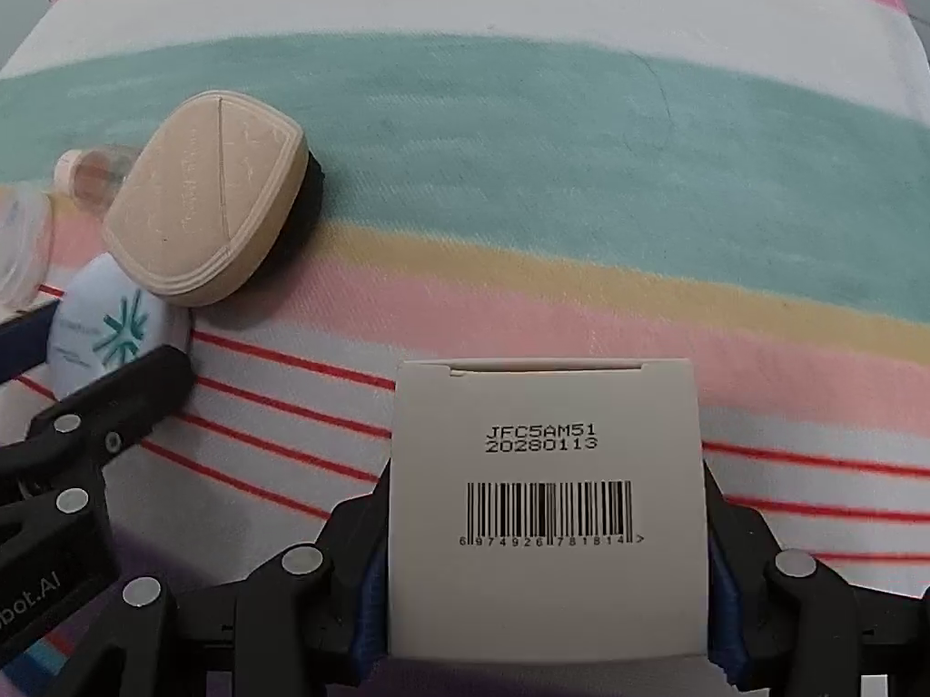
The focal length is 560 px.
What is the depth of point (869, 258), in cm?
14.9
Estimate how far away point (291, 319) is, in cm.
14.8
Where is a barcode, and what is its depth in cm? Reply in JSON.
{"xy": [549, 510], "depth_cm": 8.2}
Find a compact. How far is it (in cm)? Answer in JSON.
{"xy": [118, 320], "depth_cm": 13.1}
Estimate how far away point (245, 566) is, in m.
0.12
